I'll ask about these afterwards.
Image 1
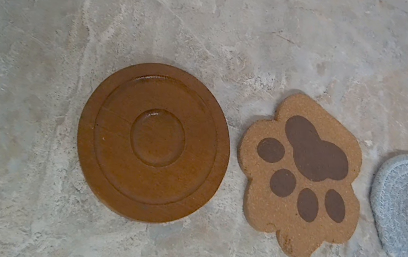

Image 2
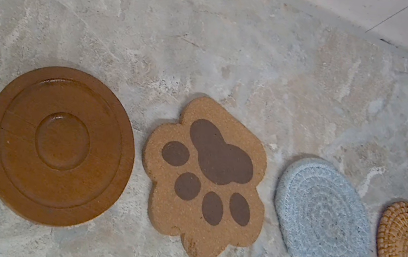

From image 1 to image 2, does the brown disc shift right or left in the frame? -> Left
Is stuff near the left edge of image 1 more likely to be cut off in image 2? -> Yes
